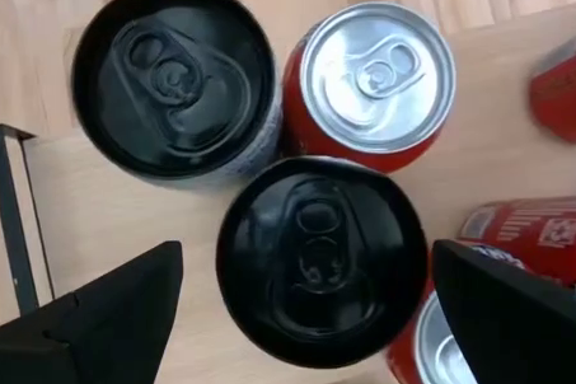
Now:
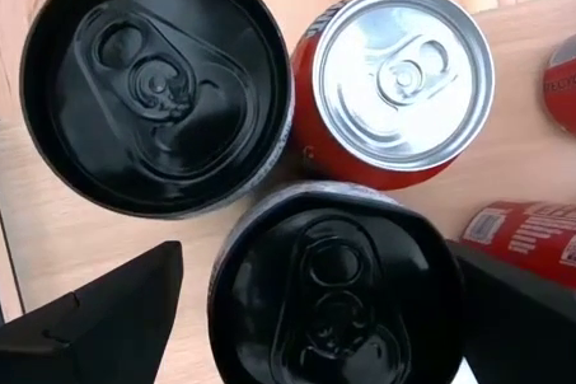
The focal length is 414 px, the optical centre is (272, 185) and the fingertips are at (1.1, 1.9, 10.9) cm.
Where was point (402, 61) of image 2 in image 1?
[375, 63]
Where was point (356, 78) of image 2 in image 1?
[338, 78]
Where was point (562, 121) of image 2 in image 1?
[549, 126]
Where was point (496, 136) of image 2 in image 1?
[491, 143]
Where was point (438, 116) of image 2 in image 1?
[408, 107]
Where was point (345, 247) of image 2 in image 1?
[326, 202]
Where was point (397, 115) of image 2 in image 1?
[373, 107]
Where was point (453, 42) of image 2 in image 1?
[419, 46]
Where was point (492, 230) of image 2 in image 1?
[484, 225]
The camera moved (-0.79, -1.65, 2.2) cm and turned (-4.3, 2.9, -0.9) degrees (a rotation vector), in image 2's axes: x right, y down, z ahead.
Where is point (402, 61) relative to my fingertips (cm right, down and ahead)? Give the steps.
In image 1: (375, 63)
Lens distortion: small
Without the rotation = (375, 63) rotated by (4.3, -2.9, 0.9) degrees = (357, 32)
Disparity in x = 357 - 402 = -45 px
Pixels from centre = 357 - 272 = 85 px
Depth = (focal length * move right - pixels from centre * move ahead) / disparity = (414 * (-0.79) - 85 * 2.2) / (-45) = (-327.06 - 187) / (-45) = -514.06 / (-45) = 11.4 cm
Right of the camera = (x - centre x) * depth / focal length = (402 - 272) * 11.4 / 414 = 3.6 cm
Down from the camera = (y - centre y) * depth / focal length = (61 - 185) * 11.4 / 414 = -3.4 cm
Offset = (right, down, depth) - fingertips = (3.6, -3.4, 11.4) - (1.1, 1.9, 10.9) = (2.5, -5.3, 0.5) cm
Between the fingers? no
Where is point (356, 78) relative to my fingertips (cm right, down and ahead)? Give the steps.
In image 1: (338, 78)
Lens distortion: small
Without the rotation = (338, 78) rotated by (4.3, -2.9, 0.9) degrees = (320, 46)
Disparity in x = 320 - 356 = -36 px
Pixels from centre = 320 - 272 = 48 px
Depth = (focal length * move right - pixels from centre * move ahead) / disparity = (414 * (-0.79) - 48 * 2.2) / (-36) = (-327.06 - 105.6) / (-36) = -432.66 / (-36) = 12.0 cm
Right of the camera = (x - centre x) * depth / focal length = (356 - 272) * 12.0 / 414 = 2.4 cm
Down from the camera = (y - centre y) * depth / focal length = (78 - 185) * 12.0 / 414 = -3.1 cm
Offset = (right, down, depth) - fingertips = (2.4, -3.1, 12.0) - (1.1, 1.9, 10.9) = (1.3, -5.0, 1.1) cm
Between the fingers? no
